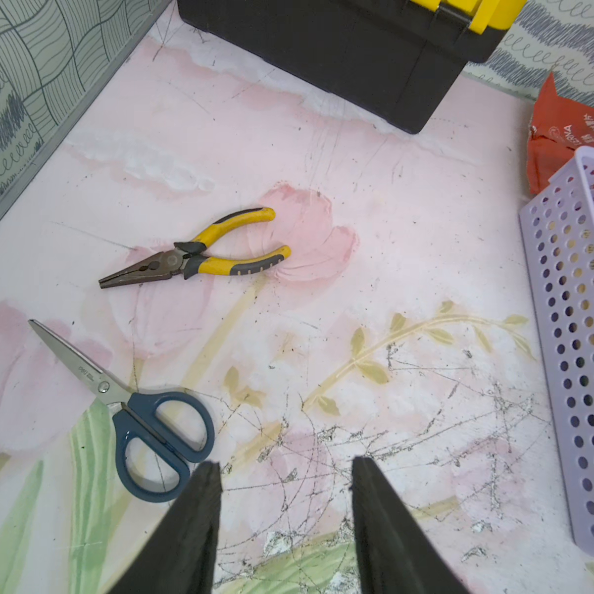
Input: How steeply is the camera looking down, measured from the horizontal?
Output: about 65 deg
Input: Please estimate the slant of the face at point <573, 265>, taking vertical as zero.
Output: about 7 deg
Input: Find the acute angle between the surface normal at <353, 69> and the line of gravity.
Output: about 82 deg
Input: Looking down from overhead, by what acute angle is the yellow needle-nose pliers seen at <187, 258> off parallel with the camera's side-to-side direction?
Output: about 17 deg
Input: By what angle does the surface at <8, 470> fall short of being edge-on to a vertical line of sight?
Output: about 90 deg
